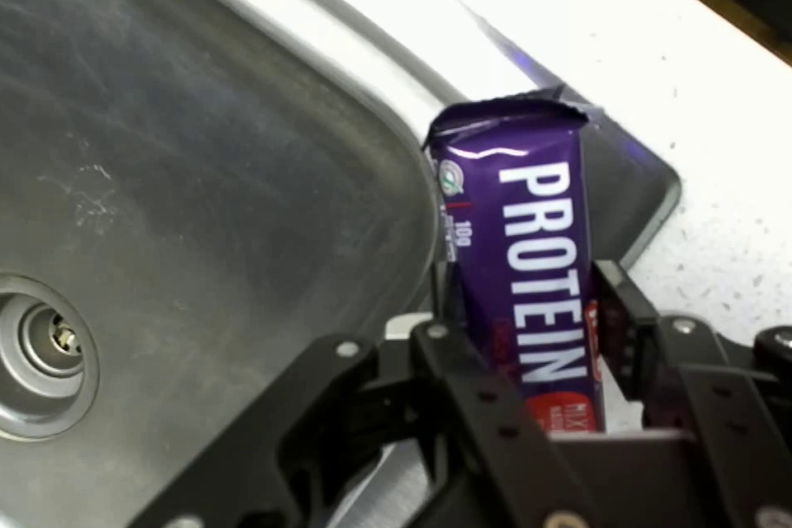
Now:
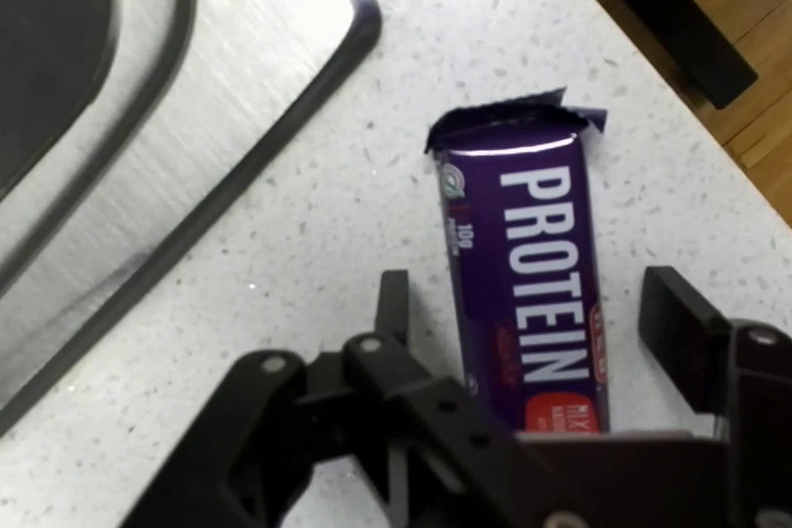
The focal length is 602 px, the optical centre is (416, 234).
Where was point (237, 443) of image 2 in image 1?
on the gripper
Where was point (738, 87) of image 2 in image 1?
out of view
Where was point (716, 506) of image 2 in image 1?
on the gripper
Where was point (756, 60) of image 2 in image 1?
out of view
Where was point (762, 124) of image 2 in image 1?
out of view
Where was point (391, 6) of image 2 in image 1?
[685, 169]
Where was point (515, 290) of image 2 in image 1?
moved
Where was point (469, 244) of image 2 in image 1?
moved
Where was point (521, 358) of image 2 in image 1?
moved
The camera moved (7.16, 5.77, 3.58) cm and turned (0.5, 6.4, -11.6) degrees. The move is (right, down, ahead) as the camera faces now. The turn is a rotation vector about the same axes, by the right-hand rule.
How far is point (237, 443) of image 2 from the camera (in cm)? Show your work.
Same point in image 1: it moves with the camera, so can't triangulate
Depth ≈ 9.2 cm
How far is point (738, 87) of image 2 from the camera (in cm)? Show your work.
Same point in image 1: out of view, so can't triangulate
Depth ≈ 90.1 cm
